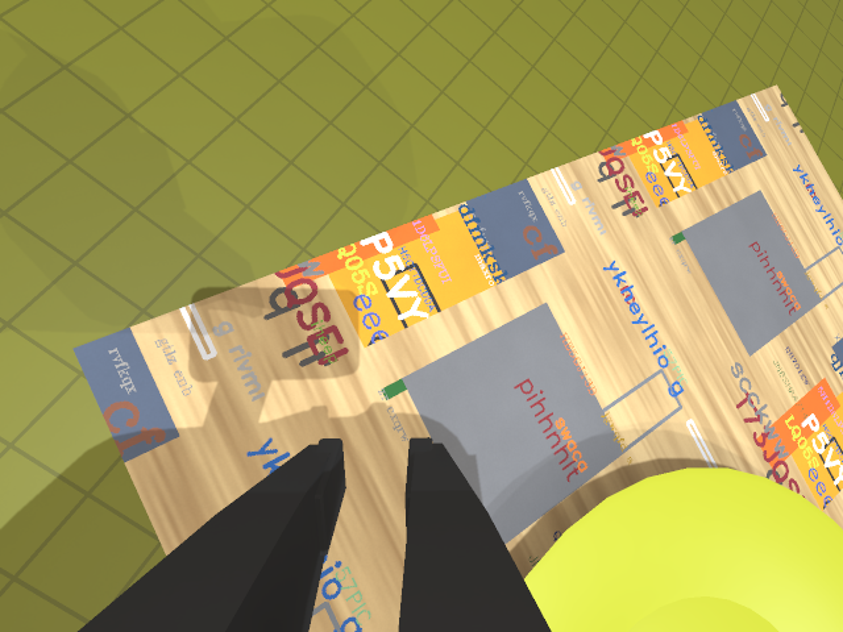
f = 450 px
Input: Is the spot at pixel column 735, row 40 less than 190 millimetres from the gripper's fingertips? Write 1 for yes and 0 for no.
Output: 0
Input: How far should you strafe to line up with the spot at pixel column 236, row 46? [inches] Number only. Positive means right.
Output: -3
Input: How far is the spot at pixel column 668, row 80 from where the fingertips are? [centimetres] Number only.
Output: 28
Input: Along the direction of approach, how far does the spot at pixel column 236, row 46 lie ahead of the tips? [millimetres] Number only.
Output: 109
